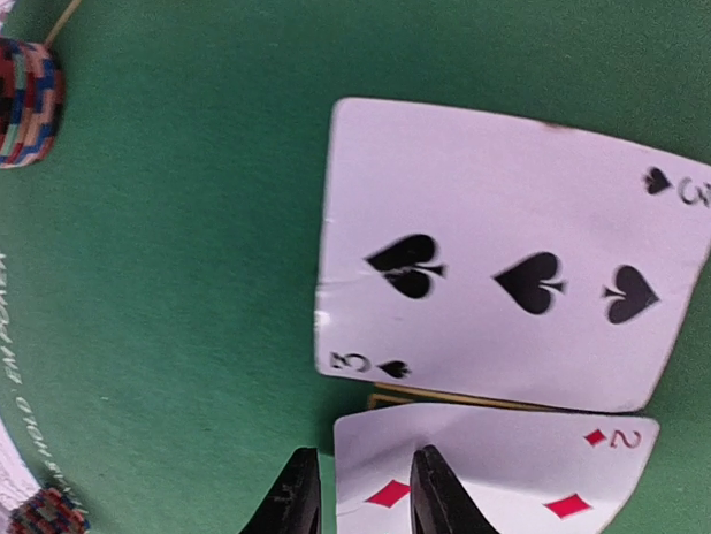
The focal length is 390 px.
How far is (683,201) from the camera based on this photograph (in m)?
0.063

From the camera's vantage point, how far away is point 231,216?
0.276ft

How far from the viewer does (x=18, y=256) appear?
107 millimetres

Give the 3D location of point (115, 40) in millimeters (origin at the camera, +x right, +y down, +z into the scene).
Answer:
(-63, -59, 77)

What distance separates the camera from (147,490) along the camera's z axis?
12.9 cm

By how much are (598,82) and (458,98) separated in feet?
0.097

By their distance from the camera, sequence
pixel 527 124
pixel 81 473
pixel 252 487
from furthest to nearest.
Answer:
pixel 81 473 → pixel 252 487 → pixel 527 124

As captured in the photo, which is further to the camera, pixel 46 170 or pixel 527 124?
pixel 46 170

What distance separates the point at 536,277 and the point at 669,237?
0.033 m

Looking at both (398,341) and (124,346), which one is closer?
(398,341)

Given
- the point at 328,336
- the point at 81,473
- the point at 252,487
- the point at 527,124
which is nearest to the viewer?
the point at 527,124

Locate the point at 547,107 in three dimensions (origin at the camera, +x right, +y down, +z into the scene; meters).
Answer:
(0.037, -0.031, 0.065)

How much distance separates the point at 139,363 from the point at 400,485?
0.083m

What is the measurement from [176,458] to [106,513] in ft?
0.335

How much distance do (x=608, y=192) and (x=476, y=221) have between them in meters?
0.029

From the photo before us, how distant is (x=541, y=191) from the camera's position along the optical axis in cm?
6.9

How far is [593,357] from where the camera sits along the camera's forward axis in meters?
0.077

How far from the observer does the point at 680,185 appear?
0.062 metres

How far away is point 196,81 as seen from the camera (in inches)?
3.02

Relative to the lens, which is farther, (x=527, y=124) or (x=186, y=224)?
(x=186, y=224)

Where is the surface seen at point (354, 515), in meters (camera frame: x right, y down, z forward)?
(0.000, 0.071, 0.097)

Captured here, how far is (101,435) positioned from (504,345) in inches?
5.89

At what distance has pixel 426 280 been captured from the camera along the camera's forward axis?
0.079 m
